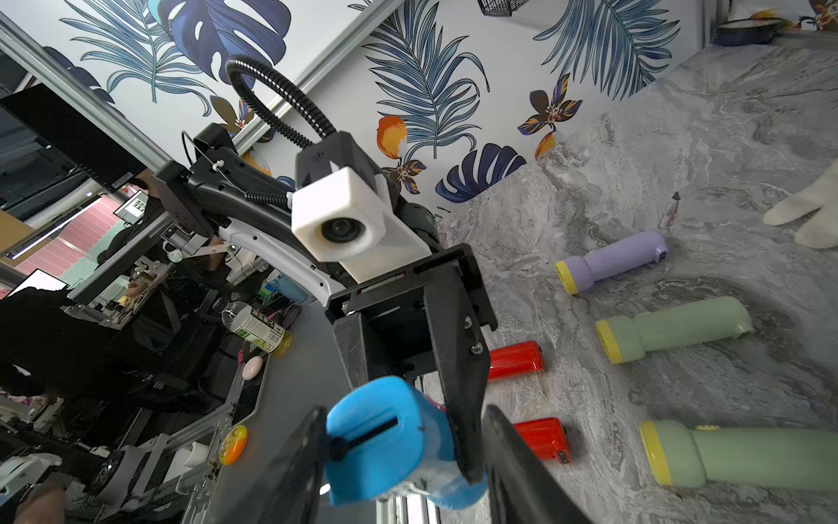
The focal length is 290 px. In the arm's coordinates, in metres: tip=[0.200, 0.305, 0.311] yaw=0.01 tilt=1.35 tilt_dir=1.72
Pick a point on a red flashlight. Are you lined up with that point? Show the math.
Red flashlight: pixel (542, 432)
Spot straight below the gripper: (407, 423)
Gap right in the image ~ -0.001 m
Gap up in the image ~ 0.081 m (as if seen from straight overhead; perspective puts the point's pixel below the landing spot)
Image right, in the arm's axes = (cos(yaw), sin(yaw)) = (cos(0.01), sin(0.01)) = (1.000, 0.010)
Image up, in the arm's axes = (-sin(yaw), cos(yaw)) = (-0.010, 1.000)
Move = gap right * image right + gap up * image up = -0.001 * (1.000, 0.010) + 0.081 * (-0.010, 1.000) = (-0.002, 0.081) m
New position = tip + move = (0.200, 0.305) + (-0.002, 0.081) = (0.198, 0.386) m
Distance to move = sqrt((-0.002)**2 + 0.081**2) = 0.081 m
Lined up (within 0.02 m)? 0.081 >= 0.02, so no
